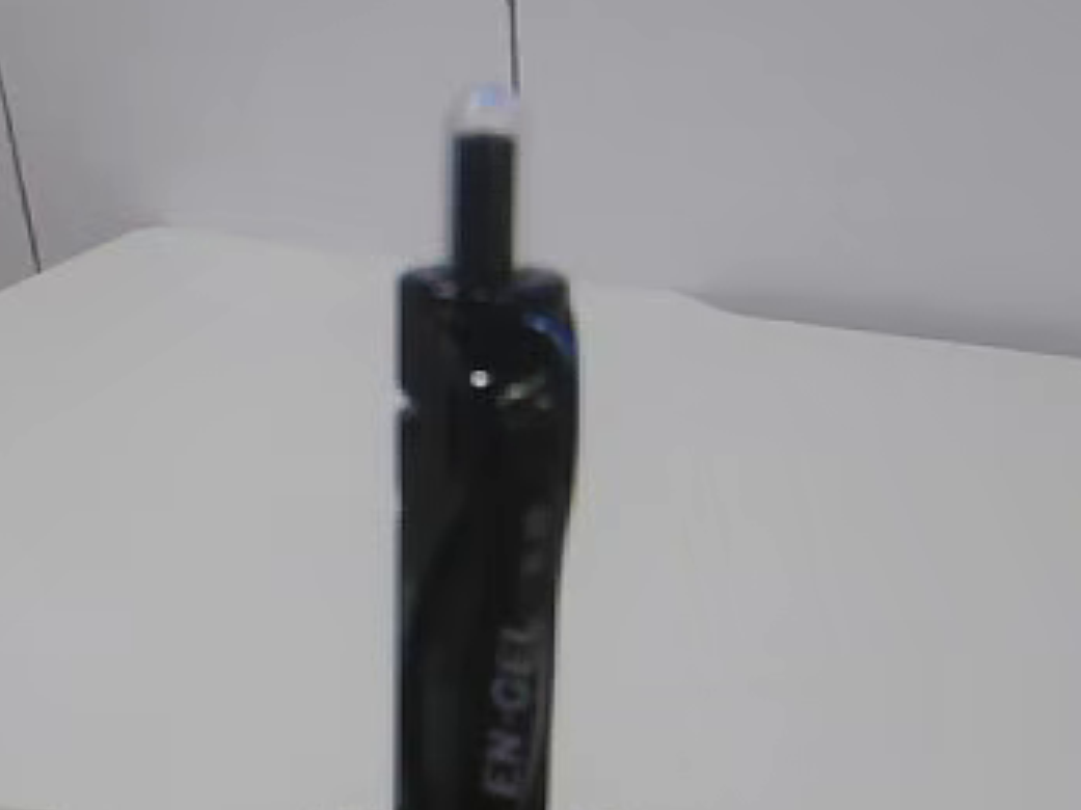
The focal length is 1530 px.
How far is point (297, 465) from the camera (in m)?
0.746
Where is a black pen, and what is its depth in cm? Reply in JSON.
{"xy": [487, 325], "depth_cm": 9.9}
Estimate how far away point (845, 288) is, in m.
0.881
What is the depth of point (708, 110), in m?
0.870
